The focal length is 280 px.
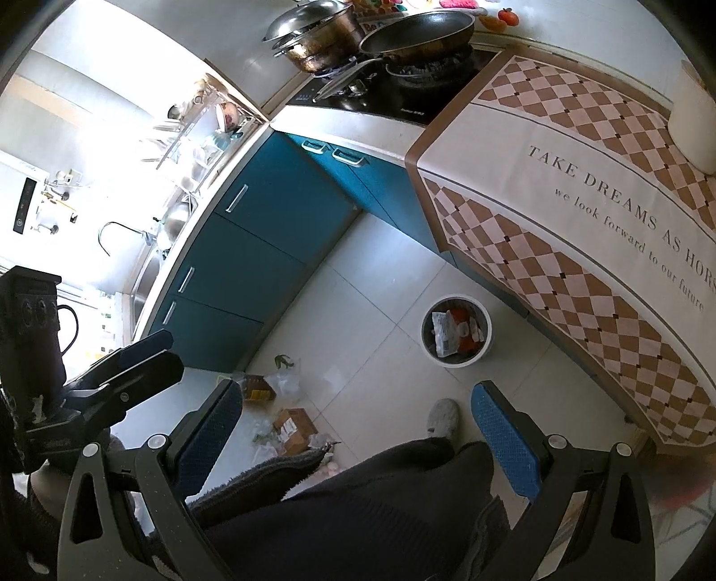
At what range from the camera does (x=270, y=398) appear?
141.7 cm

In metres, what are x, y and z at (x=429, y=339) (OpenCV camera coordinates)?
(0.252, 0.125, 0.928)

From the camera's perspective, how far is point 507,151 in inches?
14.67

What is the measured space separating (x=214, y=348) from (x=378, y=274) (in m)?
0.951

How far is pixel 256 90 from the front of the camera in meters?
0.794

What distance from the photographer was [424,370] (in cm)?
111.1

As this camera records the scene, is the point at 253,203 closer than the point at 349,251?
Yes

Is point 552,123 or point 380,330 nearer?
point 552,123

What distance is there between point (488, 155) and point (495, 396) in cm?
45.2

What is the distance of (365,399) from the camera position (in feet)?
3.952

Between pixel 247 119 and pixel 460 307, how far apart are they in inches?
43.32

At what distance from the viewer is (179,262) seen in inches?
37.28

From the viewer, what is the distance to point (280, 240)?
1.247 m

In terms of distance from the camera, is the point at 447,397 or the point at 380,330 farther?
the point at 380,330

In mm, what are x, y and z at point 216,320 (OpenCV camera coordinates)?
(-691, 83, 1244)

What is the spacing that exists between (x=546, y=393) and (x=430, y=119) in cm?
97.9

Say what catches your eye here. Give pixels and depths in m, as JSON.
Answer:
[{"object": "bin", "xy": [457, 331], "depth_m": 0.911}, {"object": "small cardboard box", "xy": [293, 427], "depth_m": 1.250}]

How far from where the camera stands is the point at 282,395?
1334 millimetres
